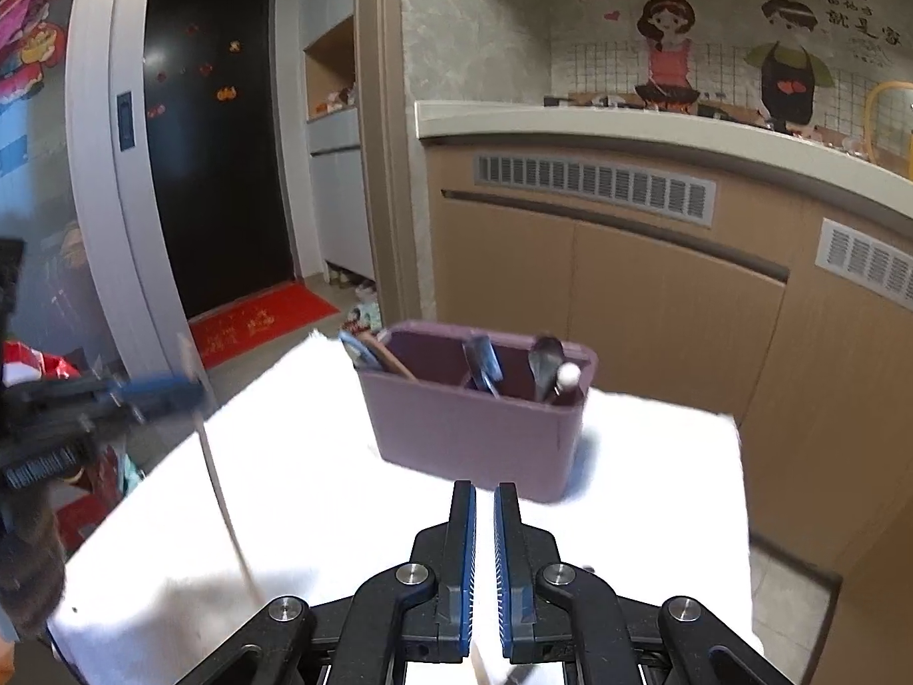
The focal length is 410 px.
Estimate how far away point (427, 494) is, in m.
0.343
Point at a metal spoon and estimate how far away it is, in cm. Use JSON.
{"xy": [547, 352], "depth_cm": 32.2}
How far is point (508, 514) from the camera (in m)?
0.103
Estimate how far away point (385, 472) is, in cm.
36.5
